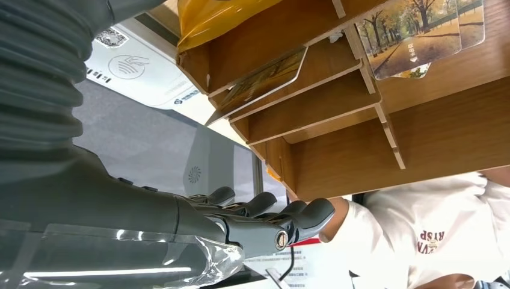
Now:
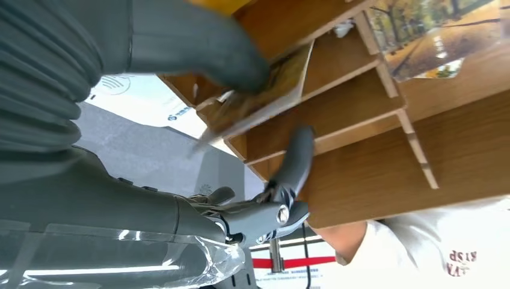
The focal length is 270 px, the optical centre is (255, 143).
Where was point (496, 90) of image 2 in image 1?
[456, 89]
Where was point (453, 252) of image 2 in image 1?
[424, 232]
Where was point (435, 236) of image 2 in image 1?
[409, 218]
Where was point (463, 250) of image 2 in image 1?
[433, 230]
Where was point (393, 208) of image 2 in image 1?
[368, 185]
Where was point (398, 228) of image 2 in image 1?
[377, 210]
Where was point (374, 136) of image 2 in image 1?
[357, 124]
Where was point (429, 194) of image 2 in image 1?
[397, 174]
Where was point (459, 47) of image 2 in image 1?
[428, 53]
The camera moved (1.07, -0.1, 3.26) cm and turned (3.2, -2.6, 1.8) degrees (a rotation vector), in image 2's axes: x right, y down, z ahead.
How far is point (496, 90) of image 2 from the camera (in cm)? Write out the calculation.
In image 1: (456, 89)
Lens distortion: small
Corrected for the turn = (456, 89) rotated by (-3.2, 2.6, -1.8) degrees = (472, 96)
Shift in x = 472 - 496 = -24 px
Pixels from centre = 472 - 255 = 217 px
Depth = (focal length * move right - pixels from centre * move ahead) / shift = (270 * 1.07 - 217 * 3.26) / (-24) = (288.9 - 707.42) / (-24) = -418.52 / (-24) = 17.4 cm
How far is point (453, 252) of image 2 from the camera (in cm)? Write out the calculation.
In image 1: (424, 232)
Lens distortion: small
Corrected for the turn = (424, 232) rotated by (-3.2, 2.6, -1.8) degrees = (448, 246)
Shift in y = 246 - 252 = -6 px, too small to triangulate
Depth by eye ~ 64.4 cm
